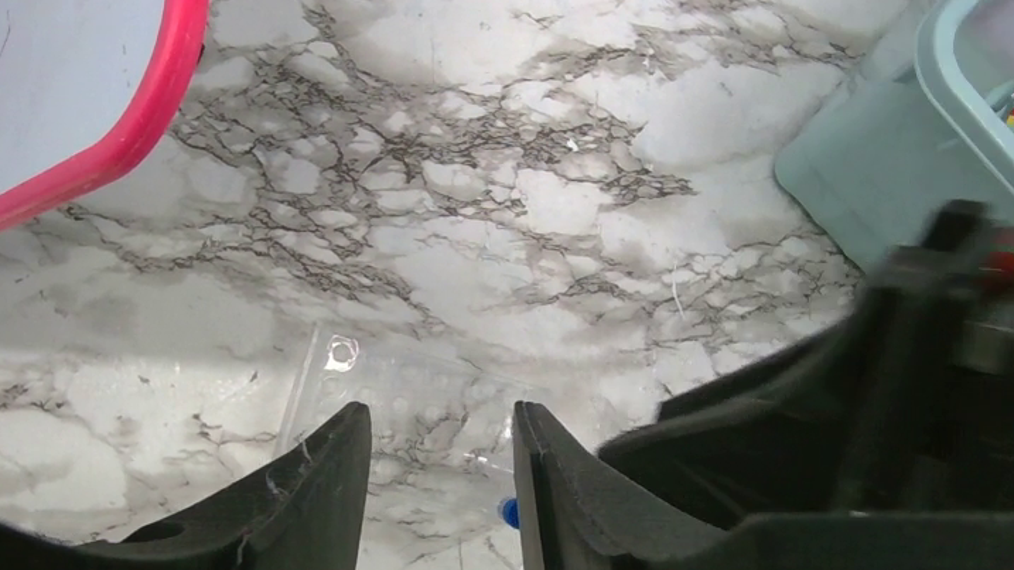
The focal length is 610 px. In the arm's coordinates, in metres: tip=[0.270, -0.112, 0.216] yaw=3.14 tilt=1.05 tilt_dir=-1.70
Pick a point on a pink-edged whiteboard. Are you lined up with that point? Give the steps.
Pink-edged whiteboard: at (30, 82)
Going straight down, the gripper lands at: (378, 431)
Offset right in the image: about -0.095 m
Offset up in the image: about 0.073 m
Image right, in the arm's axes = (cos(yaw), sin(yaw)) = (cos(3.14), sin(3.14)) = (-1.000, 0.002)
Image up, in the arm's axes = (-sin(yaw), cos(yaw)) = (-0.002, -1.000)
Move = offset right * image right + offset up * image up = -0.095 * (-1.000, 0.002) + 0.073 * (-0.002, -1.000) = (0.095, -0.073) m
New position = tip + move = (0.270, -0.112) + (0.095, -0.073) = (0.365, -0.185) m
Distance to move = sqrt(0.095^2 + (-0.073)^2) = 0.120 m
Lined up (within 0.02 m)? 0.120 >= 0.02, so no
